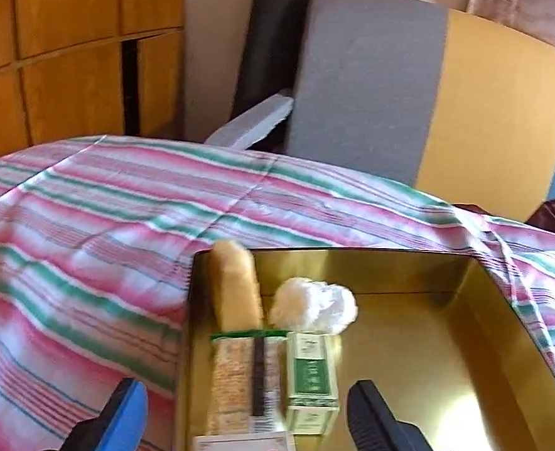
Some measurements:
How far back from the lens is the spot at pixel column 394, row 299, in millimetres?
361 millimetres
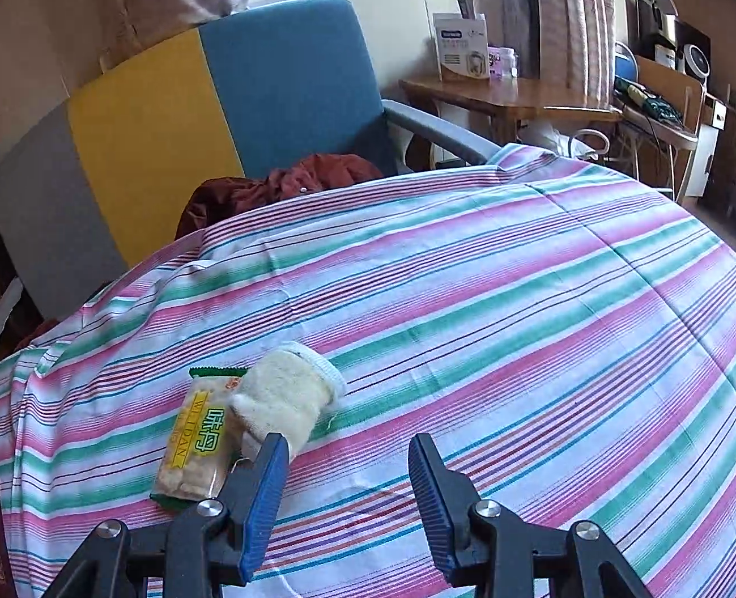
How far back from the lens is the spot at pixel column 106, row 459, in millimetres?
198 millimetres
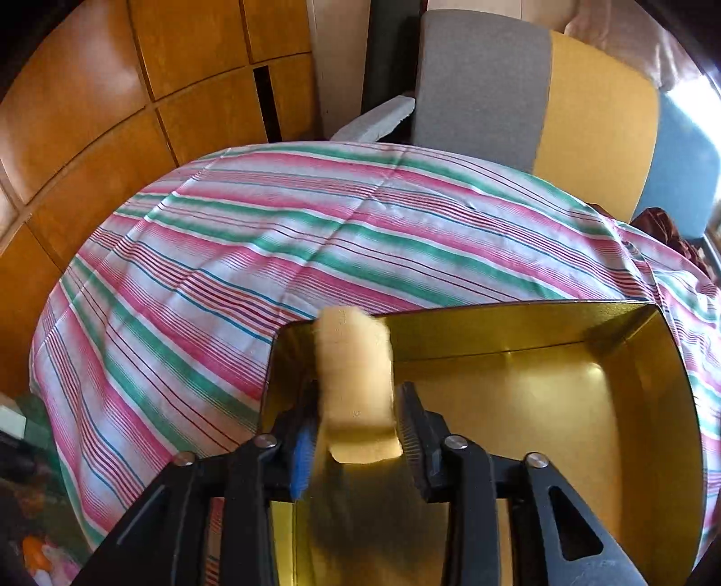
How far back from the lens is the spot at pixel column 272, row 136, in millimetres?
819 millimetres
